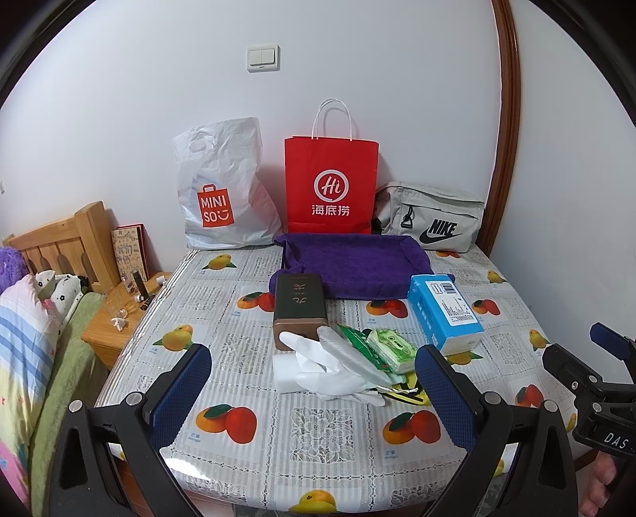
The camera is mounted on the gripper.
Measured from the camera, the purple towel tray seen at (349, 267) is 56.0 cm away.
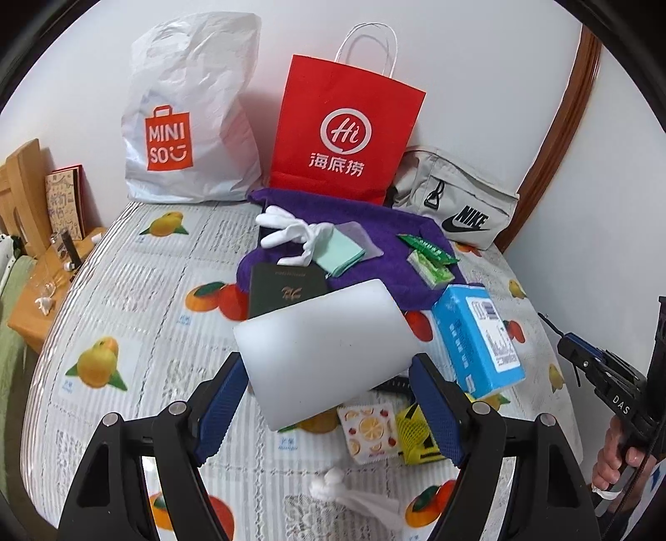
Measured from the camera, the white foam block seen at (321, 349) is 11.1 cm away.
